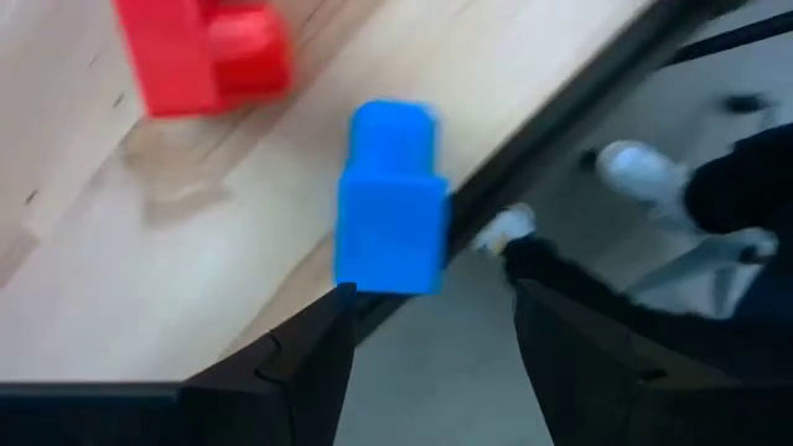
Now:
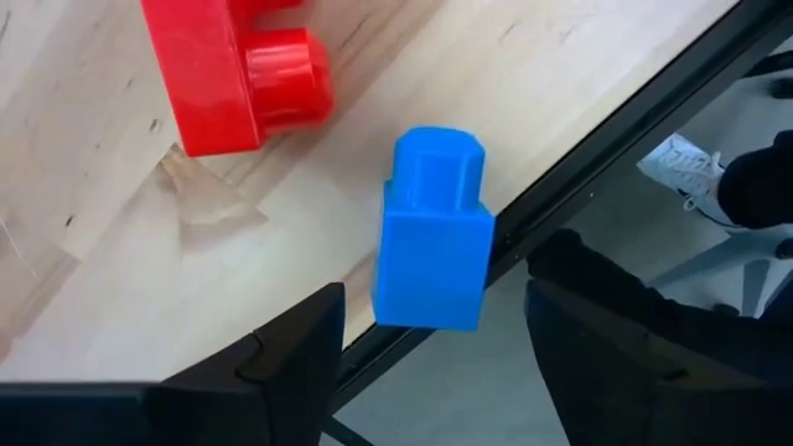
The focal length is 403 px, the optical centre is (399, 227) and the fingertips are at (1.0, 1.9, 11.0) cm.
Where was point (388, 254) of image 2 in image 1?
[347, 219]
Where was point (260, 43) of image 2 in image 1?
[221, 19]
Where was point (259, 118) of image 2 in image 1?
[220, 84]
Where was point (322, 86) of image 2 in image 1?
[282, 58]
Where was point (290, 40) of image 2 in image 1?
[249, 15]
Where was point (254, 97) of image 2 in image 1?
[215, 64]
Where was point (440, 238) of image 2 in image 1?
[398, 203]
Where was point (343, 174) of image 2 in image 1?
[304, 150]
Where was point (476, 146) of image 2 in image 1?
[431, 114]
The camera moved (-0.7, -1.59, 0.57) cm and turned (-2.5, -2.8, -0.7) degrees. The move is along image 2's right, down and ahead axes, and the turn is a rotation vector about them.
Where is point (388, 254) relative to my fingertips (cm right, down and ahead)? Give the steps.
Match in image 1: (347, 219)
Lens distortion: small
Without the rotation = (347, 219) rotated by (2.5, 2.8, 0.7) degrees = (367, 201)
Disparity in y = 201 - 254 = -53 px
Pixels from centre = 201 - 227 = -26 px
Depth = (focal length * move down - pixels from centre * move ahead) / disparity = (403 * (-1.59) - (-26) * 0.57) / (-53) = (-640.77 - (-14.82)) / (-53) = -625.95 / (-53) = 11.8 cm
Right of the camera = (x - centre x) * depth / focal length = (388 - 399) * 11.8 / 403 = -0.3 cm
Down from the camera = (y - centre y) * depth / focal length = (254 - 227) * 11.8 / 403 = 0.8 cm
Offset = (right, down, depth) - fingertips = (-0.3, 0.8, 11.8) - (1.0, 1.9, 11.0) = (-1.3, -1.1, 0.8) cm
Between the fingers? maybe
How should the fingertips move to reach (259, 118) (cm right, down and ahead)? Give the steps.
Match in image 1: (220, 84)
Lens distortion: small
Without the rotation = (220, 84) rotated by (2.5, 2.8, 0.7) degrees = (242, 65)
Disparity in y = 65 - 118 = -53 px
Pixels from centre = 65 - 227 = -162 px
Depth = (focal length * move down - pixels from centre * move ahead) / disparity = (403 * (-1.59) - (-162) * 0.57) / (-53) = (-640.77 - (-92.34)) / (-53) = -548.43 / (-53) = 10.3 cm
Right of the camera = (x - centre x) * depth / focal length = (259 - 399) * 10.3 / 403 = -3.6 cm
Down from the camera = (y - centre y) * depth / focal length = (118 - 227) * 10.3 / 403 = -2.8 cm
Offset = (right, down, depth) - fingertips = (-3.6, -2.8, 10.3) - (1.0, 1.9, 11.0) = (-4.6, -4.7, -0.7) cm
Between the fingers? no
